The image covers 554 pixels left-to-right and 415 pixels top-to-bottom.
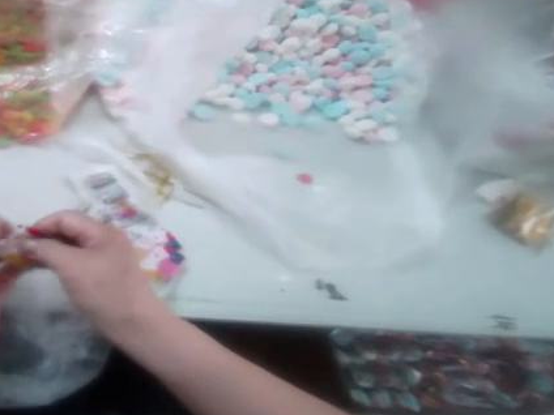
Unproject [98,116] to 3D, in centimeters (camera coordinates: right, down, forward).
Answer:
(-20.4, -14.3, 48.7)

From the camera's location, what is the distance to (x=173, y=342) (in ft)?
0.975

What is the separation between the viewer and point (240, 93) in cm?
62.9

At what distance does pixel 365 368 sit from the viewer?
2.642ft

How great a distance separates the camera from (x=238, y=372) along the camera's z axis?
1.049 feet

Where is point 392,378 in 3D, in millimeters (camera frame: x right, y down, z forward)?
(134, 307, 815)

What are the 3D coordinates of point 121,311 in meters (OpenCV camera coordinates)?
(-0.096, 0.092, 0.283)

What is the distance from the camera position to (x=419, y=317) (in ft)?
1.961

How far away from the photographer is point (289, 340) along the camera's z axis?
1.058 m

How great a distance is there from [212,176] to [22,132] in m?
0.246

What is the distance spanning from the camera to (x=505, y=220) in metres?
0.730

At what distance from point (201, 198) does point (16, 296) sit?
250 mm

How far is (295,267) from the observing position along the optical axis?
21.29 inches

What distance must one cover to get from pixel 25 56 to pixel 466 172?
2.080ft

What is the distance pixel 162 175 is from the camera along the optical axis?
50.0 cm
